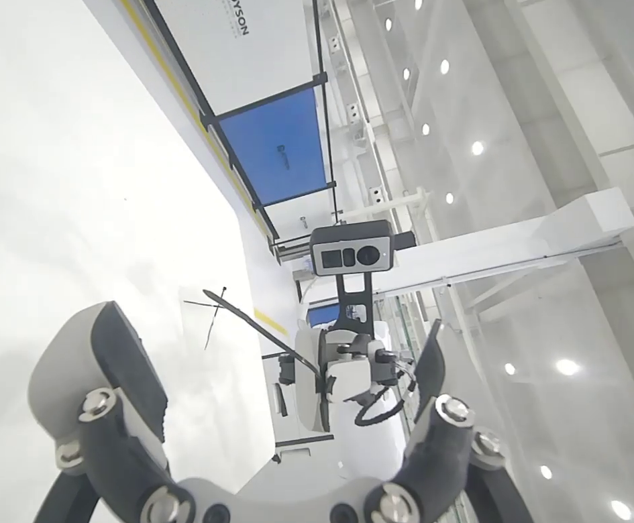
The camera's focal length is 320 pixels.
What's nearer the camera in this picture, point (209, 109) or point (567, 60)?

Point (209, 109)

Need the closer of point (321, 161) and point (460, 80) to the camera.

Point (321, 161)

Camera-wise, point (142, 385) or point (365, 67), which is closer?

Point (142, 385)

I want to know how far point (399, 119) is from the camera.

Approximately 5.22 m

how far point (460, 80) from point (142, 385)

Approximately 5.25 m

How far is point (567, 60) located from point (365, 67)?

Approximately 2.79 m

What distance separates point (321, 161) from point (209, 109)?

Approximately 1.10 m

